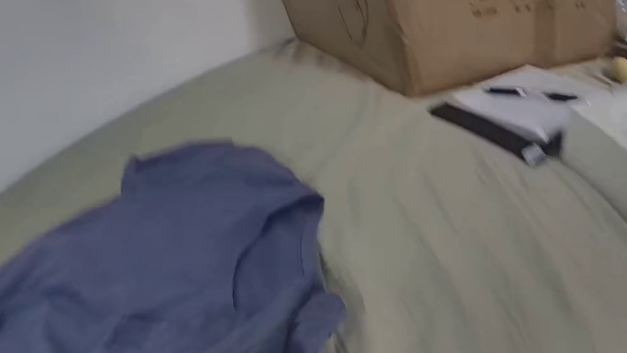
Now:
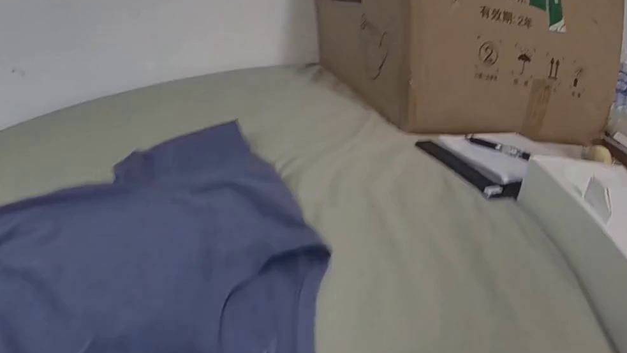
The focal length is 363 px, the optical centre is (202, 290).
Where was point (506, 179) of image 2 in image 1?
[543, 134]
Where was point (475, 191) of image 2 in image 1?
[514, 159]
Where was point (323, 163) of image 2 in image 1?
[334, 167]
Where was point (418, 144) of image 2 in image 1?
[433, 112]
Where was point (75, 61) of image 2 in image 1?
[47, 108]
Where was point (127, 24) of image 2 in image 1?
[87, 56]
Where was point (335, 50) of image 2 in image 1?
[308, 21]
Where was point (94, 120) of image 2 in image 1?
[80, 167]
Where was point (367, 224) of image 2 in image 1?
[404, 241]
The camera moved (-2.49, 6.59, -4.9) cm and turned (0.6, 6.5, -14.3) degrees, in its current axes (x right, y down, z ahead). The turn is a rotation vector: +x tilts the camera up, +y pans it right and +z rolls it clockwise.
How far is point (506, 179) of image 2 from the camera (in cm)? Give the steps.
In image 1: (543, 134)
Lens distortion: too large to triangulate
Depth ≈ 32.6 cm
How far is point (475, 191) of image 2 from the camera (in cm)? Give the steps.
In image 1: (514, 159)
Lens distortion: too large to triangulate
Depth ≈ 34.3 cm
